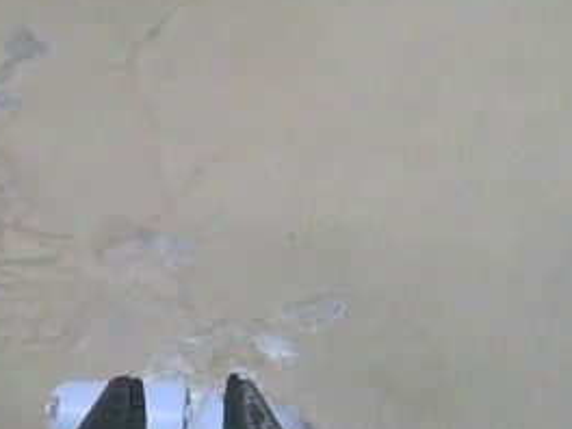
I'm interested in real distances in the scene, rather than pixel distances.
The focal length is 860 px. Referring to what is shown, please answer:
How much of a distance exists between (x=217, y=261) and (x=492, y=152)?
12.4 centimetres

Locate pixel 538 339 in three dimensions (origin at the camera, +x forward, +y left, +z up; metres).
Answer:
(0.321, -0.092, -0.046)

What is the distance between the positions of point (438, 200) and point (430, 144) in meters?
0.028

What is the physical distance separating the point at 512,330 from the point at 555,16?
0.477 ft

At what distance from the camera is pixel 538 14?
391 mm

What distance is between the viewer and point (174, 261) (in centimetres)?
38.2

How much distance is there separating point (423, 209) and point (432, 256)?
2.3 cm

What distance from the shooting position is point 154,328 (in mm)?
368

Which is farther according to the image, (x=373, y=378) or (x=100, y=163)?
(x=100, y=163)

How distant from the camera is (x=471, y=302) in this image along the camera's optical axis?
0.335m

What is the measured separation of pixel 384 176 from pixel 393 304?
5.9 cm

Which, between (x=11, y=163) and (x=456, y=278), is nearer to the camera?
(x=456, y=278)

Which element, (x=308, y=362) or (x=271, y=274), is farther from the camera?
(x=271, y=274)

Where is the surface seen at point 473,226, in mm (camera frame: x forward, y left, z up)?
(350, -74, -5)

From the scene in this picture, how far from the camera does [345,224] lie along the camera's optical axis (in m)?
0.367

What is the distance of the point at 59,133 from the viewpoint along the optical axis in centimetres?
44.0

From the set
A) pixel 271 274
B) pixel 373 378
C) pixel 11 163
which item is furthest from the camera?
pixel 11 163

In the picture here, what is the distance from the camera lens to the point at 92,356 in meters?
0.370

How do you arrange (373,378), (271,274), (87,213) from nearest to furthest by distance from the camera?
(373,378)
(271,274)
(87,213)

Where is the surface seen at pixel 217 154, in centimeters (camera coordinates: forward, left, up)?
(40.4, 3.3, 2.7)

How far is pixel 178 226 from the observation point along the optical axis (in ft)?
1.282

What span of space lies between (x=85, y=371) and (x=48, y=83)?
173 millimetres

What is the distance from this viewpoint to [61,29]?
1.566 feet
